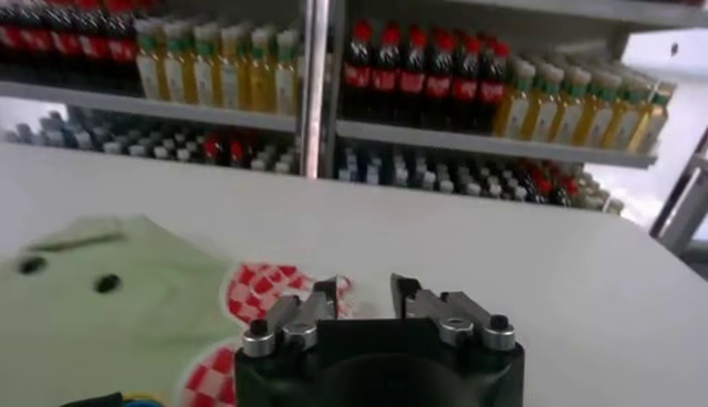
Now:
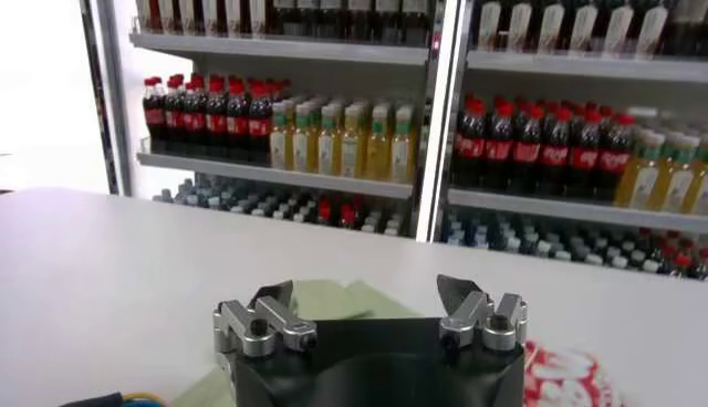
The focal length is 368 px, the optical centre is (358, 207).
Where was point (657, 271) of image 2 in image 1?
[527, 197]
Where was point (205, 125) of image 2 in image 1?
[53, 46]
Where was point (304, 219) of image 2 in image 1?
[190, 156]
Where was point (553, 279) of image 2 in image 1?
[378, 205]
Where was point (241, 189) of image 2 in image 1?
[120, 124]
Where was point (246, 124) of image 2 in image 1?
[105, 46]
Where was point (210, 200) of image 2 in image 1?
[79, 137]
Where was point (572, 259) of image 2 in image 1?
[455, 189]
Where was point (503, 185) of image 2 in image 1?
[391, 116]
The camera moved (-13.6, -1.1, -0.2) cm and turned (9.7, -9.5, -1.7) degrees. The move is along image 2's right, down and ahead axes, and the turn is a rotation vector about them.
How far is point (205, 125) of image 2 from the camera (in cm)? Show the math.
Match in image 1: (53, 46)
Lens distortion: small
Without the rotation = (53, 46) rotated by (-9.7, 9.5, 1.7) degrees = (160, 122)
Parallax in x = 160 - 205 = -45 px
Pixels from centre = 160 - 358 = -198 px
Depth = (focal length × move right - pixels from centre × move ahead) / parallax = (368 × (-13.6) - (-198) × (-0.2)) / (-45) = (-5004.8 - 39.6) / (-45) = -5044.4 / (-45) = 112.1 cm
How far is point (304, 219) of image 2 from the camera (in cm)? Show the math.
Match in image 1: (190, 156)
Lens distortion: small
Without the rotation = (190, 156) rotated by (-9.7, 9.5, 1.7) degrees = (261, 216)
Parallax in x = 261 - 304 = -43 px
Pixels from centre = 261 - 358 = -97 px
Depth = (focal length × move right - pixels from centre × move ahead) / parallax = (368 × (-13.6) - (-97) × (-0.2)) / (-43) = (-5004.8 - 19.4) / (-43) = -5024.2 / (-43) = 116.8 cm
